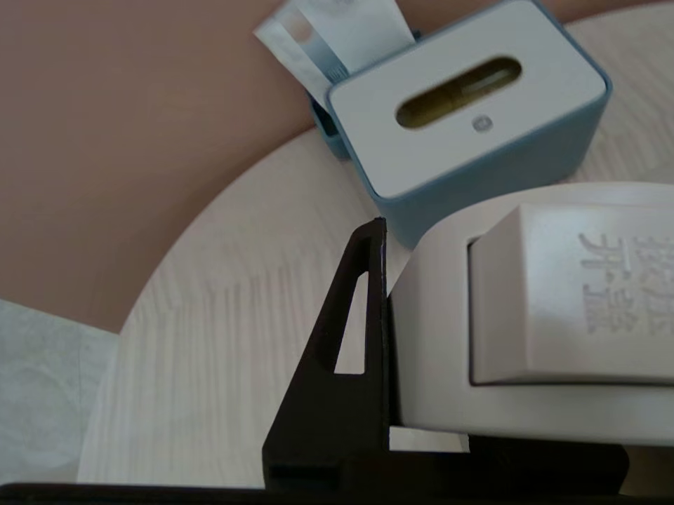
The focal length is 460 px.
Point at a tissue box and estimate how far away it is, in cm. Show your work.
Location: (467, 118)
Endpoints: (359, 173), (592, 61)
Size in pixels = √((592 - 359)² + (173 - 61)²) = 259 px
Physical size ≈ 17.5 cm
Distance from the camera = focal length · physical size / size in pixels = 460 · 17.5 / 259 = 31.1 cm
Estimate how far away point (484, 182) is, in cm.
32.8
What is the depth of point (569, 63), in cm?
31.1
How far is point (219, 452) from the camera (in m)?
0.34
